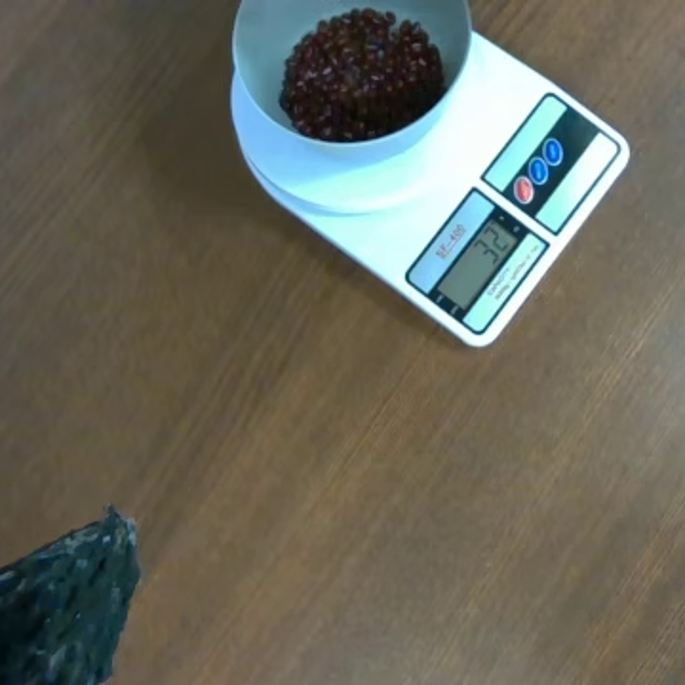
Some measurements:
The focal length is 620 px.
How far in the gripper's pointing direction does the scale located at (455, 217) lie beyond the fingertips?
~28.0 cm.
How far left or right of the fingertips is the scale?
Right 1.3 cm.
